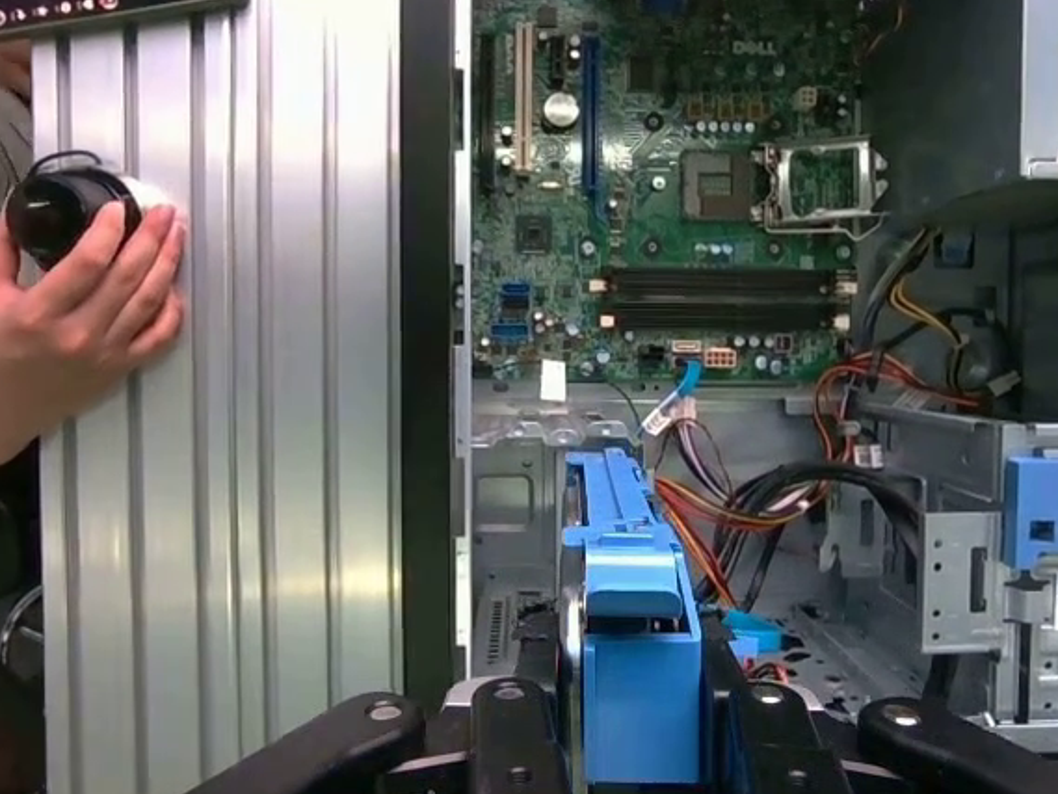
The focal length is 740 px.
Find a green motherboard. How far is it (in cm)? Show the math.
Position in the image: (625, 263)
Edges: (661, 379), (665, 16)
Size in the image = sqrt((665 - 661)^2 + (379 - 16)^2) = 363 px
Actual size: about 21.9 cm
Depth = focal length * actual size / size in the image = 740 * 21.9 / 363 = 44.6 cm
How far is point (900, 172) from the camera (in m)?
0.411
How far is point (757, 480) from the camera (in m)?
0.421
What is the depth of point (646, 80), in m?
0.441
